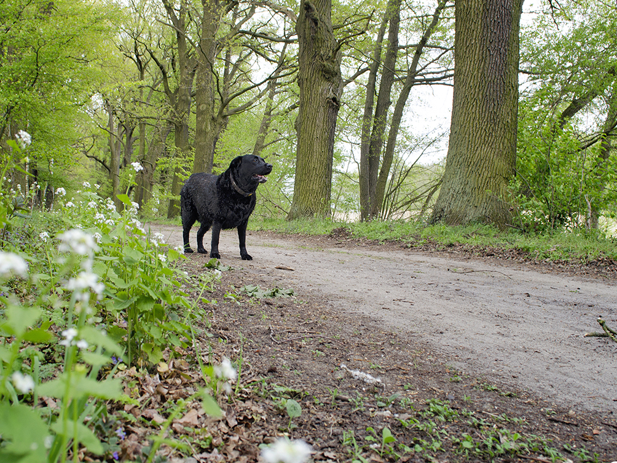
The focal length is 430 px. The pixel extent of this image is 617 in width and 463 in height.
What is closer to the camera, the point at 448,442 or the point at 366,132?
the point at 448,442

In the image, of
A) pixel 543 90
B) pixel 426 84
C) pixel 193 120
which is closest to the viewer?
pixel 543 90

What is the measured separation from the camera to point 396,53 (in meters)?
18.5

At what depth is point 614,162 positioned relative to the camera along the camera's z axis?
766cm

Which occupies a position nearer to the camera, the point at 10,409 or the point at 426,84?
the point at 10,409

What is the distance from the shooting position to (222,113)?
1996cm

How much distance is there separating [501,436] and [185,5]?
19255 mm

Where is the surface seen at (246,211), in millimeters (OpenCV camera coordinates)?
(-846, -278, 5720)

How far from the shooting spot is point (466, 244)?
308 inches

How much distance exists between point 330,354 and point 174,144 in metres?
24.8

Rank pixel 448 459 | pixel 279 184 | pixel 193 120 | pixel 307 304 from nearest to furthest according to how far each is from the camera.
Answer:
pixel 448 459 → pixel 307 304 → pixel 193 120 → pixel 279 184

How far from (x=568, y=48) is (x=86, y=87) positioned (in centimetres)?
1569

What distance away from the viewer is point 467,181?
892 centimetres

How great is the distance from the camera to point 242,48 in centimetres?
2000

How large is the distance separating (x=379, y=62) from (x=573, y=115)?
7704 mm

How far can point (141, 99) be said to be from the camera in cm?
2389

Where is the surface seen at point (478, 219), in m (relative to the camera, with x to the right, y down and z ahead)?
(3.28, -0.24, 8.66)

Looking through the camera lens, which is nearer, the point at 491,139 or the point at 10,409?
the point at 10,409

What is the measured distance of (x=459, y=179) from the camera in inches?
356

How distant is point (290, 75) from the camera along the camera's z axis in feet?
64.6

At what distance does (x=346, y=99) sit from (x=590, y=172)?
17.6 metres

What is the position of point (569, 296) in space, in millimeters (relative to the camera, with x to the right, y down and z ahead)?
(2670, 661, 4685)

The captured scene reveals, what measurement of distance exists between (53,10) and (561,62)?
15896 mm
